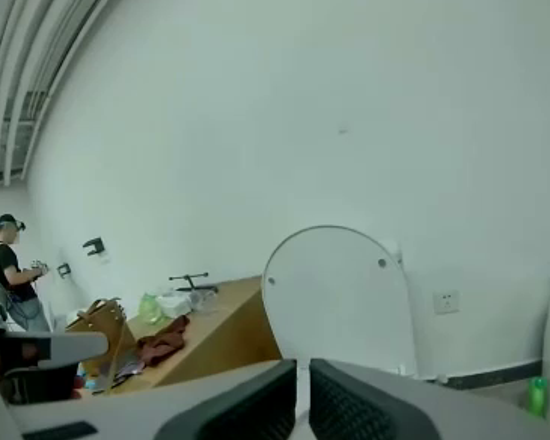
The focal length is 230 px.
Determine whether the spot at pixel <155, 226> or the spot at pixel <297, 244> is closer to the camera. spot at pixel <297, 244>
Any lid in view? yes
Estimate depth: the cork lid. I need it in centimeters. no cork lid visible
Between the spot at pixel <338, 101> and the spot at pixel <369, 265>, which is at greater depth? spot at pixel <338, 101>
